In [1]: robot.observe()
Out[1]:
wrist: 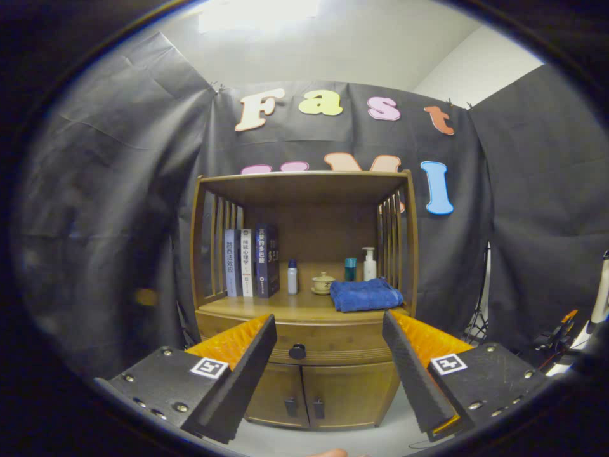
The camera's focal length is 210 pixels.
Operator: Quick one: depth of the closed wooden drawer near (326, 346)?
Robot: 39.4 centimeters, roughly.
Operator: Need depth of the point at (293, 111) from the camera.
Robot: It's 97.7 centimeters away.
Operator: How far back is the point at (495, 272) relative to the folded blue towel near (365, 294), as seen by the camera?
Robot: By about 27.2 centimeters.
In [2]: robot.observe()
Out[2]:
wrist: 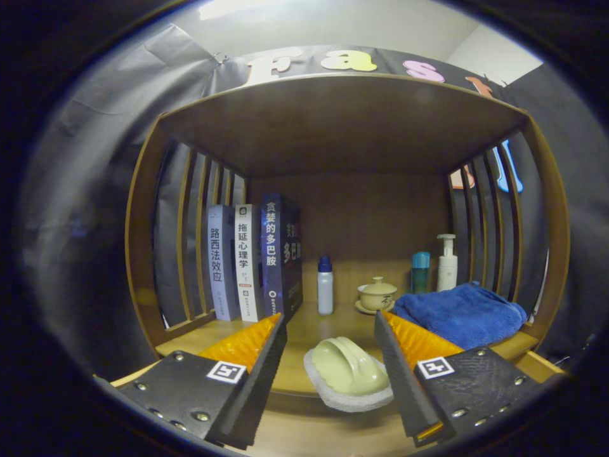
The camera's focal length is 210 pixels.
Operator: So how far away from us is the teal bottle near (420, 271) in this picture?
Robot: That's 36.6 centimeters.
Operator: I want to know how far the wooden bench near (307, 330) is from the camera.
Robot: 31.1 centimeters, roughly.
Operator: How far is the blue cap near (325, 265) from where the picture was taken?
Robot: Estimated at 39.7 centimeters.
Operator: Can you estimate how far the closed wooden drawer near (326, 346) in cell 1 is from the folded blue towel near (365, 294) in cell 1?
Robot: About 17.6 centimeters, straight-line.
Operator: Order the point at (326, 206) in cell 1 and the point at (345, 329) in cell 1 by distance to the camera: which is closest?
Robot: The point at (345, 329) in cell 1 is closest.
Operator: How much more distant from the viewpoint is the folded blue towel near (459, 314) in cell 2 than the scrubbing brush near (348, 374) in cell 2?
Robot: Something like 5.4 centimeters.
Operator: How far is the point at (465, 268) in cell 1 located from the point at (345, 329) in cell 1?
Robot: Just about 81.8 centimeters.
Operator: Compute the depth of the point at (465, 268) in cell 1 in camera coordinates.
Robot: The depth is 79.5 centimeters.
